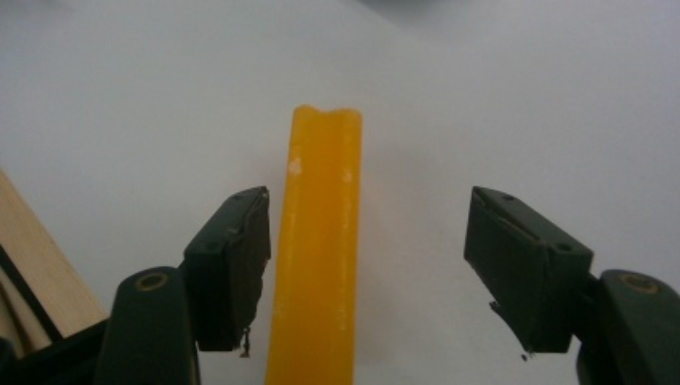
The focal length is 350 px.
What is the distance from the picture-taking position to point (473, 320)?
0.18 metres

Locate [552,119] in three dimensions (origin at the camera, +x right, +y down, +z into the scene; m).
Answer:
(0.131, -0.045, 0.211)

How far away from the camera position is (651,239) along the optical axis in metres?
0.19

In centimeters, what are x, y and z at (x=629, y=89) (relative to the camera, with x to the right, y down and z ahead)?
(18.3, -6.6, 21.7)

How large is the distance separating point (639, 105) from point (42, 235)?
363mm

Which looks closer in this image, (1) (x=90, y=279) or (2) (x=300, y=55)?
(1) (x=90, y=279)

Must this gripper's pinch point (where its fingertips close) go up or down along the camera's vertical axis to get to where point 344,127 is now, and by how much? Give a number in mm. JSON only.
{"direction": "up", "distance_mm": 35}

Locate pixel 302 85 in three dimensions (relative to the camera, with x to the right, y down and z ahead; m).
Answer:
(-0.023, -0.069, 0.222)

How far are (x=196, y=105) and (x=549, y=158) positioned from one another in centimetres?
21.8

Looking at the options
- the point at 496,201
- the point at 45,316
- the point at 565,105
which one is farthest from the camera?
the point at 565,105

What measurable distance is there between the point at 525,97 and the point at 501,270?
0.567 feet

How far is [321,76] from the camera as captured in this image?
0.731ft

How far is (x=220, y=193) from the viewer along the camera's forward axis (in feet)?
0.67

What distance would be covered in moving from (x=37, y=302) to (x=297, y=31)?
22.1 centimetres

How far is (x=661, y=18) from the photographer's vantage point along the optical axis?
9.18 inches

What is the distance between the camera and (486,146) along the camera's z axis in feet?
0.68

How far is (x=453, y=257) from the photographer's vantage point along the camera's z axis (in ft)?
0.61

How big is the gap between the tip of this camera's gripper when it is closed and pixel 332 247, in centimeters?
2.0

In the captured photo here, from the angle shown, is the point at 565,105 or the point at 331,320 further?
the point at 565,105

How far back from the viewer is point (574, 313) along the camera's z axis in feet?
0.23

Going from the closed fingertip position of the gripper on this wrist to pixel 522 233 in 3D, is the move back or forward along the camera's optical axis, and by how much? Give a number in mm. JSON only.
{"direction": "back", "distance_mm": 36}

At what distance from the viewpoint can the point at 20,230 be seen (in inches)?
7.77

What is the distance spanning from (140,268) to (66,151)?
91 millimetres

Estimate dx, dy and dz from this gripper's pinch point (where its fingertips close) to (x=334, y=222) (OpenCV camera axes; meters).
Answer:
(-0.011, 0.002, 0.015)

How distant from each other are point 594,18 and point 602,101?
6.6cm

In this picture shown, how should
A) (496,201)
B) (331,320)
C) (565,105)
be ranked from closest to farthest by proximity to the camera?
(496,201) → (331,320) → (565,105)

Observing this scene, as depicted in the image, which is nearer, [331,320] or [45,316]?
[331,320]
